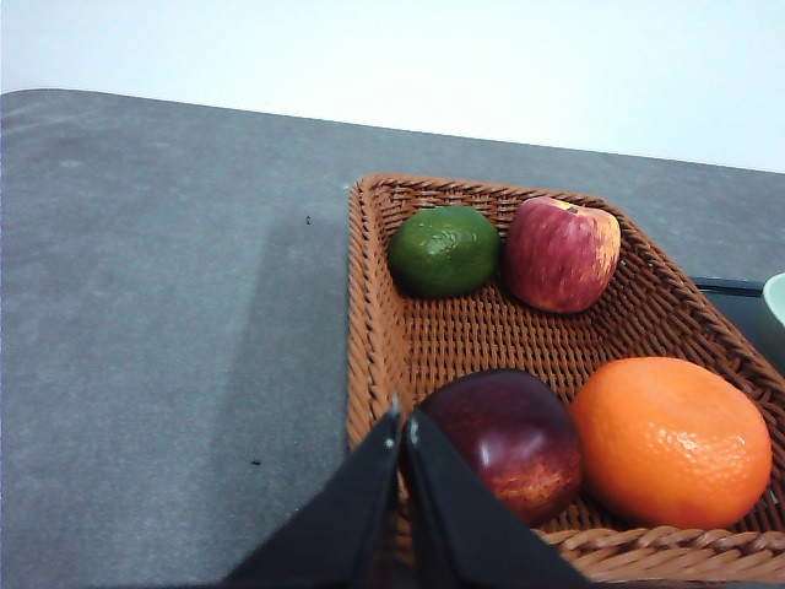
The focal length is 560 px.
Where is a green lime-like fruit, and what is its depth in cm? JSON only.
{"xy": [444, 250], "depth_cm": 33.6}
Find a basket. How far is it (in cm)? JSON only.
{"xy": [491, 344], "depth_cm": 33.6}
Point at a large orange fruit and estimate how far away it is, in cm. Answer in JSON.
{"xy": [671, 439], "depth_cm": 20.8}
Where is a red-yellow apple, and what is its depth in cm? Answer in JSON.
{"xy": [562, 255], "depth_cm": 33.3}
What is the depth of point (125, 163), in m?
0.508
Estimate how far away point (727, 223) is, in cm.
59.4
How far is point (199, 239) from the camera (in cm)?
41.3
